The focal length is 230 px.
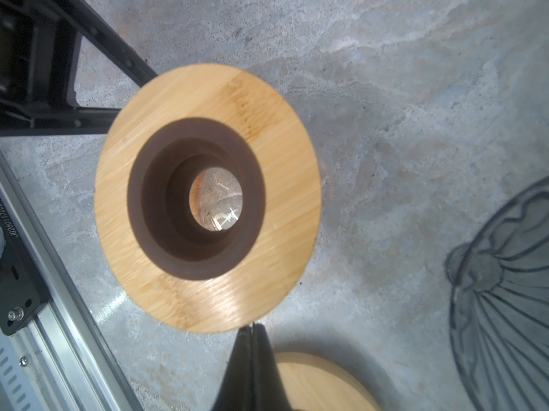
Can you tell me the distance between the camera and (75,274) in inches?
8.51

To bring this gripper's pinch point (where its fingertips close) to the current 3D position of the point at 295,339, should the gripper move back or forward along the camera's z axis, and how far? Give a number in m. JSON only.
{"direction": "forward", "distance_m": 0.088}

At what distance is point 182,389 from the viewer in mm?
198

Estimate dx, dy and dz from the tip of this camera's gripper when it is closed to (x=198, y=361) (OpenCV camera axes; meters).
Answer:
(-0.055, 0.077, 0.101)

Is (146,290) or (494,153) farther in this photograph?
(494,153)

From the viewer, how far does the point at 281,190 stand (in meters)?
0.082

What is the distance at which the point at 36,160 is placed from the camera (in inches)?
8.82

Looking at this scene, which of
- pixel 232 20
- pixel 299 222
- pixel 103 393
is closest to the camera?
pixel 299 222

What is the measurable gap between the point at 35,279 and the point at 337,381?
0.299 metres

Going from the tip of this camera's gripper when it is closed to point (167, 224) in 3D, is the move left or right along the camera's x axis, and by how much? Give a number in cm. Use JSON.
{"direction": "left", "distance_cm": 3.7}

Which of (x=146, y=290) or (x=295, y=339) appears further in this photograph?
(x=295, y=339)

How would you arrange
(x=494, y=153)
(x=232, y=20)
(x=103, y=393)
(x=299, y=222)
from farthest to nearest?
(x=103, y=393) → (x=232, y=20) → (x=494, y=153) → (x=299, y=222)

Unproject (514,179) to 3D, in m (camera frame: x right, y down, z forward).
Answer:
(0.149, -0.015, 0.161)

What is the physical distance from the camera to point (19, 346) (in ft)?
0.737

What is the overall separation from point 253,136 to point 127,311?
0.216 m

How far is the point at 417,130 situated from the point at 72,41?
8.13 inches

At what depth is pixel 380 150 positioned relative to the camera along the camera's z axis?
0.173 metres

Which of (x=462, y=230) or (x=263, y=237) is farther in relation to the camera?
(x=462, y=230)

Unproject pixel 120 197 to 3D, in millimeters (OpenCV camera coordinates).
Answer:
(-67, -3, 93)

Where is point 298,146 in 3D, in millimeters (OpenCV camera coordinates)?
(8, -19, 81)

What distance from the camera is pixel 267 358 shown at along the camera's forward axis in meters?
0.073

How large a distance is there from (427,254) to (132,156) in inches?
7.36

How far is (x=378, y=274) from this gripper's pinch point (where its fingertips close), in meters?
0.116

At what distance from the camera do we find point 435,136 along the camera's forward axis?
167mm

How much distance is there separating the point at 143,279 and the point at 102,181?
4.4cm

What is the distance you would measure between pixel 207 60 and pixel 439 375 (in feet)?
0.921

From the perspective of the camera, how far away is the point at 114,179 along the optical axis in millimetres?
93
